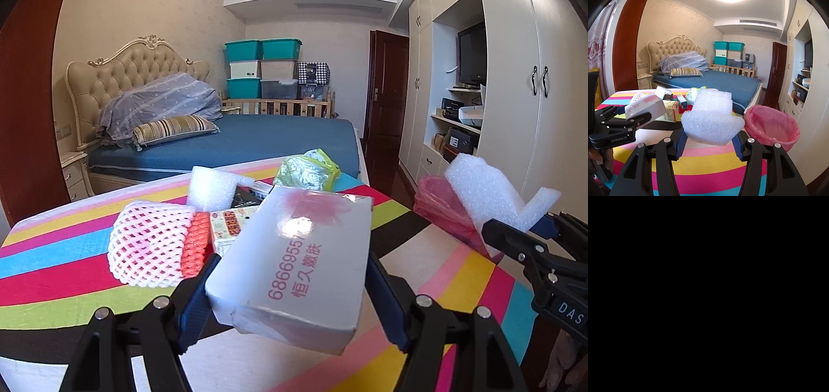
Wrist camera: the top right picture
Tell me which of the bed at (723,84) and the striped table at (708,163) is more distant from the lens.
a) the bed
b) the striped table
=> a
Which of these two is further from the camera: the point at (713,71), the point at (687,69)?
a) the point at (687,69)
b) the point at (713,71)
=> b
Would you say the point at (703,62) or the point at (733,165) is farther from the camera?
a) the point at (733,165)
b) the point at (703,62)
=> b
